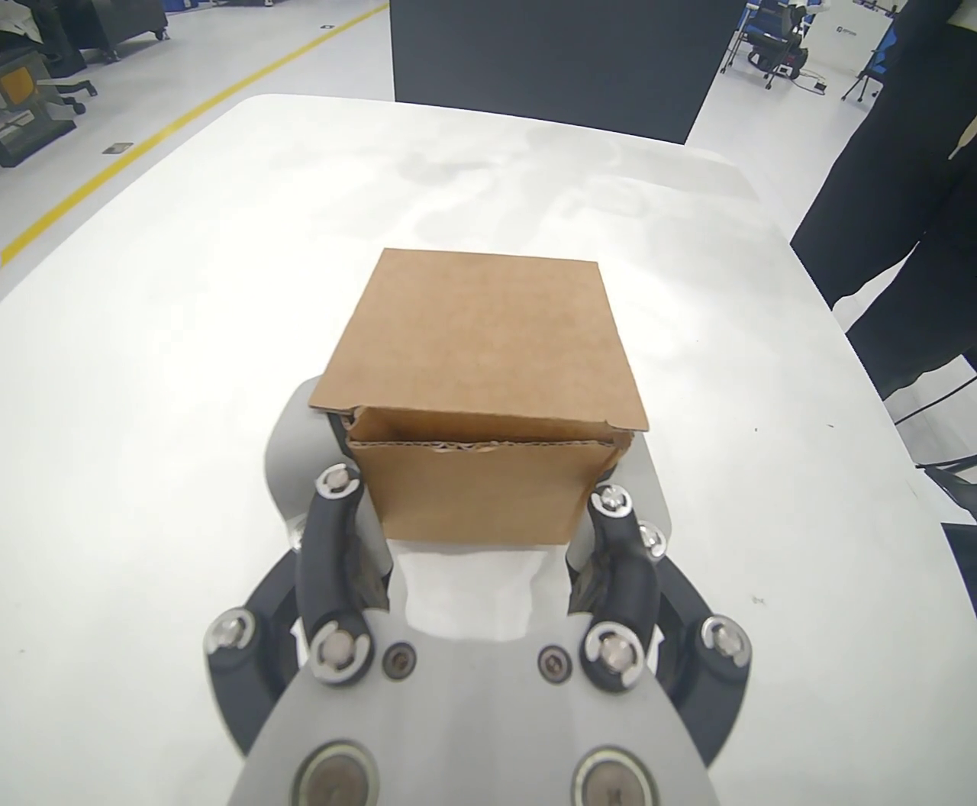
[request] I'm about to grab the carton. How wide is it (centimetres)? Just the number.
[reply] 8.4
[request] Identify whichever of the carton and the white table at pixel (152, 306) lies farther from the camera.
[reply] white table
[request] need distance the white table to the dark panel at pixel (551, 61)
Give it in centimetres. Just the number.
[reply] 96.8
